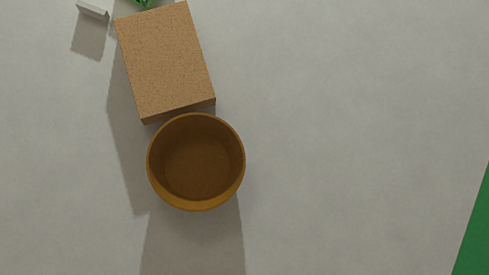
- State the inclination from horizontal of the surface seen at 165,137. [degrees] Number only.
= 72
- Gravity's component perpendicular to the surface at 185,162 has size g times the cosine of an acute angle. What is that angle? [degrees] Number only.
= 0
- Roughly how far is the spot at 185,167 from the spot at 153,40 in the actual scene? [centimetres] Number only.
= 22.1
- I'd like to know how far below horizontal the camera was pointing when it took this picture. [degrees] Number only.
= 81
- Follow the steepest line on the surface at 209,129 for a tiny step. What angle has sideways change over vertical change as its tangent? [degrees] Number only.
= 21
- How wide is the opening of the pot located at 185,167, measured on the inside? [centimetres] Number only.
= 15.0
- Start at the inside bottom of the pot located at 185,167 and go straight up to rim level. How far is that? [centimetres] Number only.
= 6.8
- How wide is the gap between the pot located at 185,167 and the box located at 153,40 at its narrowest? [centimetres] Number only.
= 1.3
